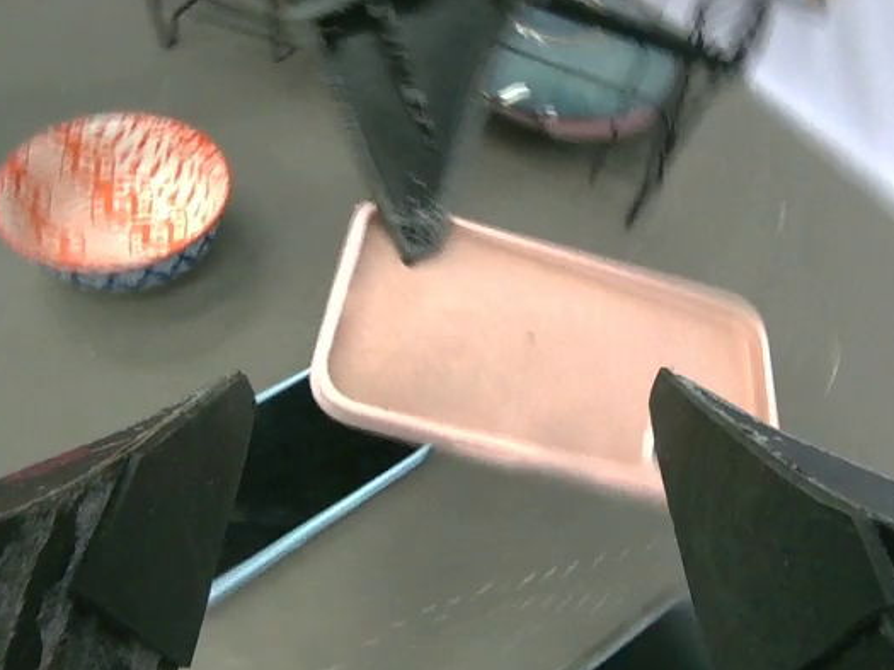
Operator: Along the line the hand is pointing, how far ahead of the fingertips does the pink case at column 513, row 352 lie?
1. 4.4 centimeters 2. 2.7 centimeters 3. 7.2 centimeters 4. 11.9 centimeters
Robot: 1
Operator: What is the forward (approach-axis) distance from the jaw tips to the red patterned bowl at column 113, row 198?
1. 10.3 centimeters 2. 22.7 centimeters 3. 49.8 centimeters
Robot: 2
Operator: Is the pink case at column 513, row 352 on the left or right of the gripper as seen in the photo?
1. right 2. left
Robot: 1
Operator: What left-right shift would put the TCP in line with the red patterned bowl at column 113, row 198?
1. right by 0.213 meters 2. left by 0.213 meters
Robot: 2
